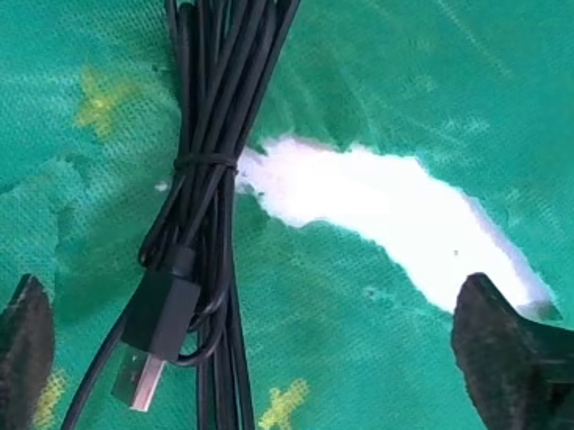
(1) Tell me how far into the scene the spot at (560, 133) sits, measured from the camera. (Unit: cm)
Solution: 21.4 centimeters
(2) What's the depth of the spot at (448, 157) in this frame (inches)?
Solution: 7.9 inches
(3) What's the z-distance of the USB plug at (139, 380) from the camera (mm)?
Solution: 154 millimeters
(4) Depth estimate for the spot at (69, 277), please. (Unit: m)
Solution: 0.160 meters
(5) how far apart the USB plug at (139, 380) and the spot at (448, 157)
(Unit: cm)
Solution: 10.6 centimeters
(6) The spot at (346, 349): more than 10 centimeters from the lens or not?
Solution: yes
